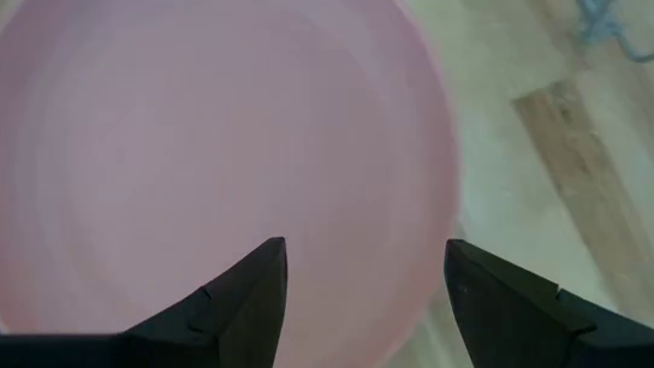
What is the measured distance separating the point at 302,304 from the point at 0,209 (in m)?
0.13

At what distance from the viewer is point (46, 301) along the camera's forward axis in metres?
0.16

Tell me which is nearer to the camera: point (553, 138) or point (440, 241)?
point (440, 241)

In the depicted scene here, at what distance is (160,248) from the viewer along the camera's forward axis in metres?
0.17

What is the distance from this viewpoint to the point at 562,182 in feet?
0.56

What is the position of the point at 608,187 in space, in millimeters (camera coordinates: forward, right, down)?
(168, 124, 1)

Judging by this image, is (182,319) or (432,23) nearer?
(182,319)

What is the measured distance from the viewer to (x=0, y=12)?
240 millimetres

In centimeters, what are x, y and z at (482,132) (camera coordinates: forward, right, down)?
(18.1, 7.3, -2.4)

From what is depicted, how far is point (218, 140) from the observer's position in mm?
179

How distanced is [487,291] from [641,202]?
132 mm

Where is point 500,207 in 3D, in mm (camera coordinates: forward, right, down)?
(174, 78, 11)

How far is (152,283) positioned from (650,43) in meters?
0.25

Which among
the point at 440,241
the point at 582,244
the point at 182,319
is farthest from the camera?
the point at 582,244

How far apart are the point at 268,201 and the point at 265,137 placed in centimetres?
2.9

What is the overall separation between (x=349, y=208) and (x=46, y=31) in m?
0.15

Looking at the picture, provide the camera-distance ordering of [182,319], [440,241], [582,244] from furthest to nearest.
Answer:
[582,244]
[440,241]
[182,319]

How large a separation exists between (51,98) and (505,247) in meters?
0.21

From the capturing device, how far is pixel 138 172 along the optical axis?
180 mm

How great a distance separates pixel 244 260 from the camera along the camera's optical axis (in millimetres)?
88

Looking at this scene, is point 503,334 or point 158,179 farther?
point 158,179

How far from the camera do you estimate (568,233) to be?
0.550 feet

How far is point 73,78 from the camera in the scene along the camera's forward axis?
176 mm
